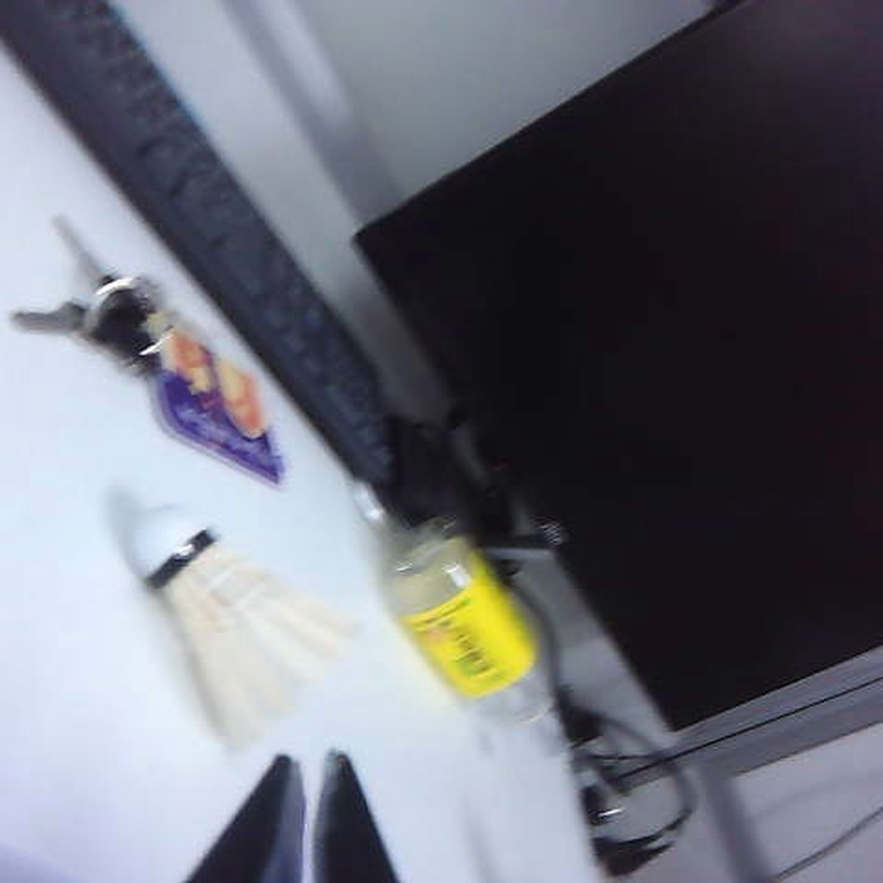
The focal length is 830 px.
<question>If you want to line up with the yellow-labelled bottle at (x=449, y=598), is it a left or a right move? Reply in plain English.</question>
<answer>Relative to the end effector, the yellow-labelled bottle at (x=449, y=598) falls on the right.</answer>
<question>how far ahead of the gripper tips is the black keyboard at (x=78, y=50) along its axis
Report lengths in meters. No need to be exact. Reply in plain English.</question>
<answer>Along where the gripper points, the separation between its tips and the black keyboard at (x=78, y=50) is 0.37 metres.</answer>
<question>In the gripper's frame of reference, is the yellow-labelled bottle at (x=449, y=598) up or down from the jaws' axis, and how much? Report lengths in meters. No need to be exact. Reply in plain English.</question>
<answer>The TCP, moving up or down in the gripper frame to center on the yellow-labelled bottle at (x=449, y=598), needs to go 0.24 metres down.</answer>
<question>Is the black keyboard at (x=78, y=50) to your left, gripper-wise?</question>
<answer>yes</answer>
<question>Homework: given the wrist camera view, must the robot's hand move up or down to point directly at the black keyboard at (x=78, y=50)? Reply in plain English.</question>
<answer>As shown by the wrist cam, the gripper reaches the black keyboard at (x=78, y=50) in aim by moving up.</answer>
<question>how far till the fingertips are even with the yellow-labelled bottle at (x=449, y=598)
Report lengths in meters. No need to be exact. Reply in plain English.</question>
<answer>The forward distance from the fingertips along the gripper's axis to the yellow-labelled bottle at (x=449, y=598) is 0.32 metres.</answer>
